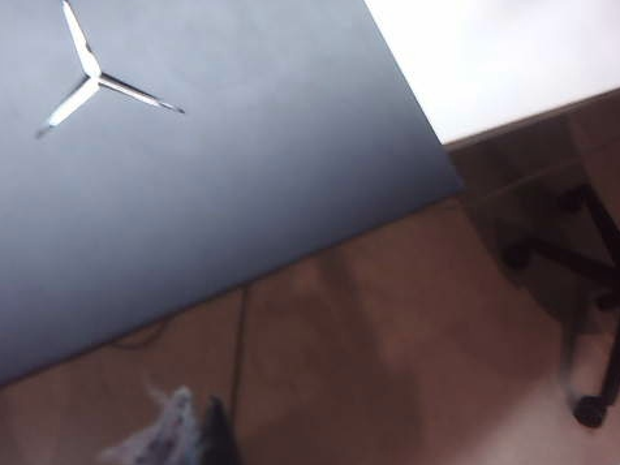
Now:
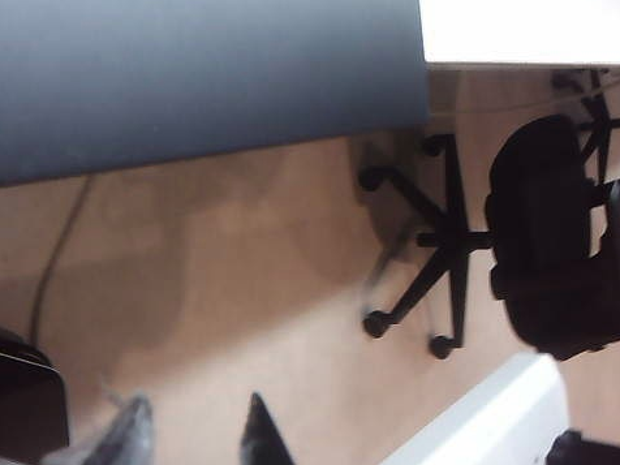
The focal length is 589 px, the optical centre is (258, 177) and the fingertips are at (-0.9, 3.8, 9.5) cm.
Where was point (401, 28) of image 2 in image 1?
[406, 128]
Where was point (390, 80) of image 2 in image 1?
[409, 168]
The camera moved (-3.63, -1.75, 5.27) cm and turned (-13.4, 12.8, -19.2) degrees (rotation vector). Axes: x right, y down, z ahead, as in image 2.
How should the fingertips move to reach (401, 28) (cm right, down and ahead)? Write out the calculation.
Same point in image 1: (406, 128)
Lens distortion: small
Without the rotation = (406, 128) rotated by (13.4, -12.8, 19.2) degrees = (307, 21)
Parallax in x = 307 − 401 = -94 px
Pixels from centre = 307 − 258 = 49 px
Depth = (focal length × move right − pixels from centre × move ahead) / parallax = (589 × (-3.63) − 49 × 5.27) / (-94) = (-2138.07 − 258.23) / (-94) = -2396.3 / (-94) = 25.5 cm
Right of the camera = (x − centre x) × depth / focal length = (401 − 258) × 25.5 / 589 = 6.2 cm
Down from the camera = (y − centre y) × depth / focal length = (28 − 177) × 25.5 / 589 = -6.5 cm
Offset = (right, down, depth) − fingertips = (6.2, -6.5, 25.5) − (-0.9, 3.8, 9.5) = (7.1, -10.3, 16.0) cm
Between the fingers? no
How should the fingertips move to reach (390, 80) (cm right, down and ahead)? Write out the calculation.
Same point in image 1: (409, 168)
Lens distortion: small
Without the rotation = (409, 168) rotated by (13.4, -12.8, 19.2) degrees = (295, 60)
Parallax in x = 295 − 390 = -95 px
Pixels from centre = 295 − 258 = 37 px
Depth = (focal length × move right − pixels from centre × move ahead) / parallax = (589 × (-3.63) − 37 × 5.27) / (-95) = (-2138.07 − 194.99) / (-95) = -2333.06 / (-95) = 24.6 cm
Right of the camera = (x − centre x) × depth / focal length = (390 − 258) × 24.6 / 589 = 5.5 cm
Down from the camera = (y − centre y) × depth / focal length = (80 − 177) × 24.6 / 589 = -4.1 cm
Offset = (right, down, depth) − fingertips = (5.5, -4.1, 24.6) − (-0.9, 3.8, 9.5) = (6.4, -7.9, 15.1) cm
Between the fingers? no
